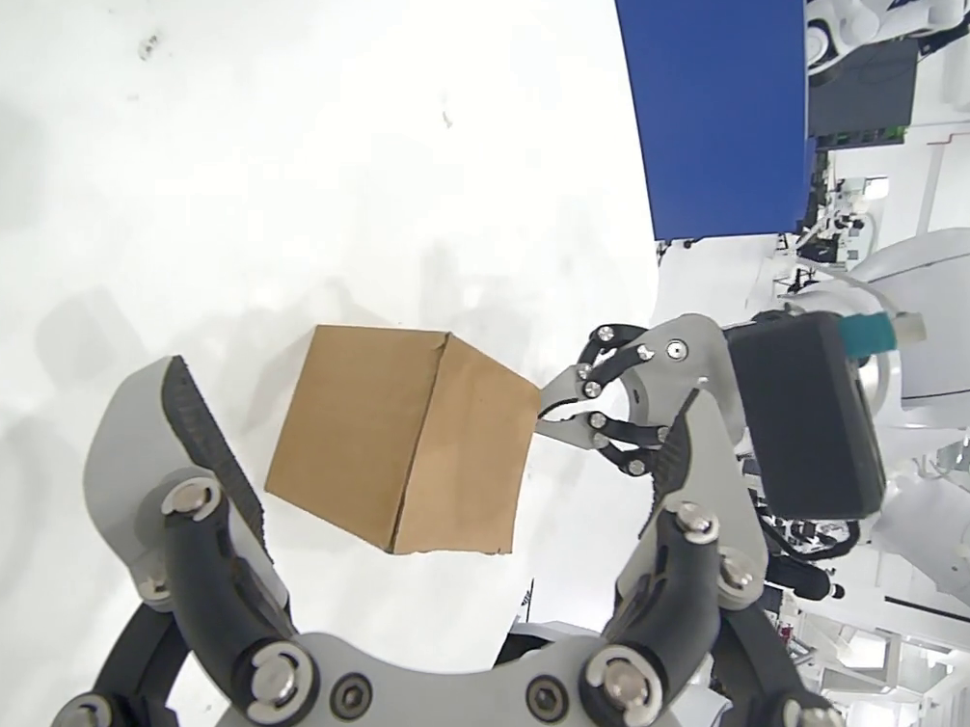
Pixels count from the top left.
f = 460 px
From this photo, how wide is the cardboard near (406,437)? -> 3.1 inches wide.
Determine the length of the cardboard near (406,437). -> About 4.4 inches.
